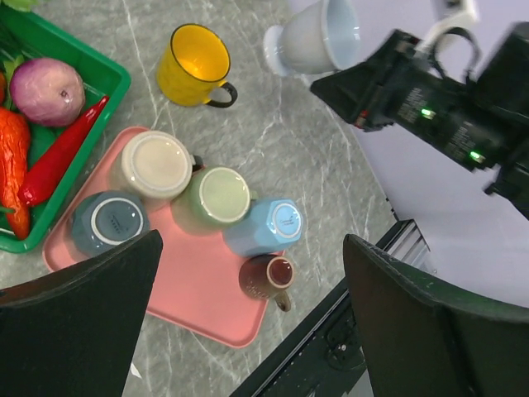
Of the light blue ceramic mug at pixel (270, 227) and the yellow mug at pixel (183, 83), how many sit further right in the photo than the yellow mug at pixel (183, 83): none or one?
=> one
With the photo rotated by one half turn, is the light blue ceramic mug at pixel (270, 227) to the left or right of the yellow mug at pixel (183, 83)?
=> left
